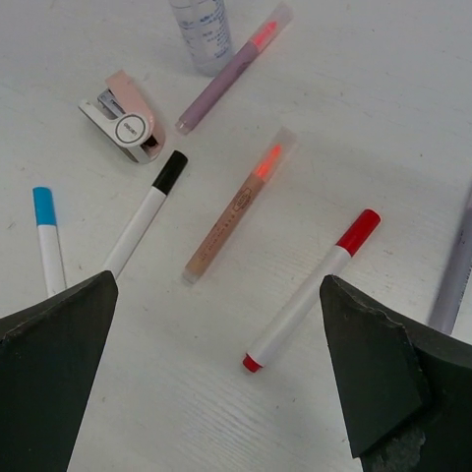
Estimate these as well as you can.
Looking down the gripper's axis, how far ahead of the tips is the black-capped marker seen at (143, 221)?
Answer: 95 millimeters along the approach axis.
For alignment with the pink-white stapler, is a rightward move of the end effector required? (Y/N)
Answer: N
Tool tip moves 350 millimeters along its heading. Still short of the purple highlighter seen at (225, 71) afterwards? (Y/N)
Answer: N
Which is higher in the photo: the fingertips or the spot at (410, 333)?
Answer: In the photo, the fingertips appear higher than the spot at (410, 333).
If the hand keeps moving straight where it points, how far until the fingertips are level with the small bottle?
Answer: 170 millimeters in the pointing direction.
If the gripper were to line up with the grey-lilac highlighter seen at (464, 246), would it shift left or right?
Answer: Easy: right.
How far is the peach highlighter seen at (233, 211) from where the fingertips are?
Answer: The fingertips are 107 millimeters from the peach highlighter seen at (233, 211).
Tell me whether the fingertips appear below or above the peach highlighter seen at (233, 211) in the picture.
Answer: The fingertips appear below the peach highlighter seen at (233, 211) in the picture.
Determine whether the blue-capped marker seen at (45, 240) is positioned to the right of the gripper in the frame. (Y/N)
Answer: N
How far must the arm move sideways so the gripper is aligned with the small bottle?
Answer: From here, 14 millimeters left.
